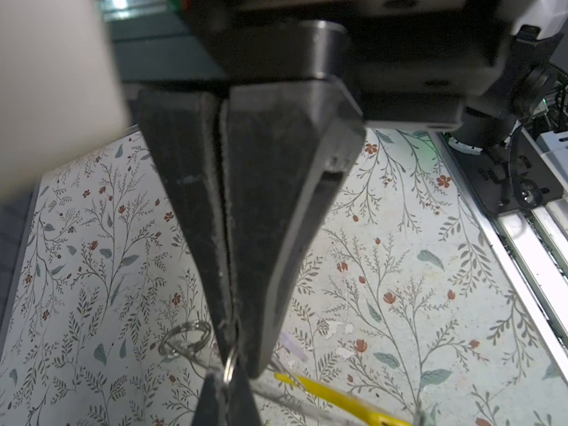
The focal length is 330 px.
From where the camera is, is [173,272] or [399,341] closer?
[399,341]

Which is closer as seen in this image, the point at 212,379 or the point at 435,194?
the point at 212,379

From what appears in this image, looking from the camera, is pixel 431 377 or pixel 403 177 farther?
pixel 403 177

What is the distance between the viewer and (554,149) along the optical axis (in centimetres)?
41.7

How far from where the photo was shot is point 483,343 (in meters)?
0.358

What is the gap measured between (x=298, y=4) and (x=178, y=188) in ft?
0.150

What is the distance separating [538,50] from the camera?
1.024ft

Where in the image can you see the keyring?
(340, 400)

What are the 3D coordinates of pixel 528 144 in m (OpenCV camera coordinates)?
(0.260, -0.072, 0.417)

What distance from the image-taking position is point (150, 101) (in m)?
0.072

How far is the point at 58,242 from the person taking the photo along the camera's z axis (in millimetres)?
554

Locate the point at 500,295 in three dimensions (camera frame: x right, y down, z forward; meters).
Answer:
(0.203, 0.074, 0.371)

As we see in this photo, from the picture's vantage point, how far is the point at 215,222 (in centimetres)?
8.1

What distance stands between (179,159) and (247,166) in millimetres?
18

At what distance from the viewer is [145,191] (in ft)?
1.804

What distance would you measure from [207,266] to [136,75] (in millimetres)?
48

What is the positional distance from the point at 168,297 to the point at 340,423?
0.828 ft

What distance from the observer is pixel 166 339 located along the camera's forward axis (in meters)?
0.424
